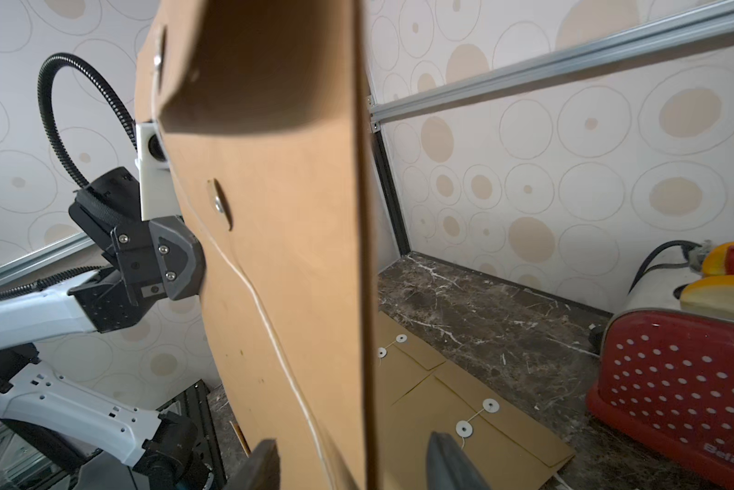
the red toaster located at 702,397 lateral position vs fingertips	36.1 centimeters right.
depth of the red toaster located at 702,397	32.2 centimeters.
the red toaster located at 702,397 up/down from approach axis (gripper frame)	16.3 centimeters down.
